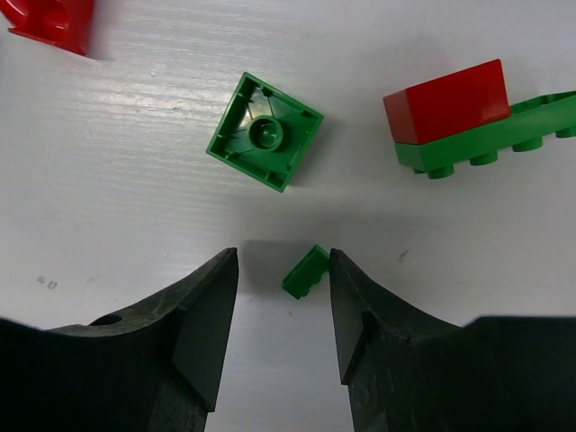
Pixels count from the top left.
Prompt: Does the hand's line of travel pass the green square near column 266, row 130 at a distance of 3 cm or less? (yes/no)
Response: No

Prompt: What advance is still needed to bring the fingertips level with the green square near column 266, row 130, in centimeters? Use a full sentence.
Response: The remaining forward travel before the fingers are even with the green square near column 266, row 130 is 2.7 cm.

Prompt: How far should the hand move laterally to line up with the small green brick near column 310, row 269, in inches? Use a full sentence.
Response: Laterally, the small green brick near column 310, row 269 lies away from the gripper tips by 0.5 in right.

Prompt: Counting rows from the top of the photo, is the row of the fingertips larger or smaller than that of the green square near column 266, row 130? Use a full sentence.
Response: The row number is larger for the fingertips.

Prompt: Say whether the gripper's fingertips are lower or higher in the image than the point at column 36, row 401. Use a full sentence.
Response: In the image, the gripper's fingertips appear higher than the point at column 36, row 401.

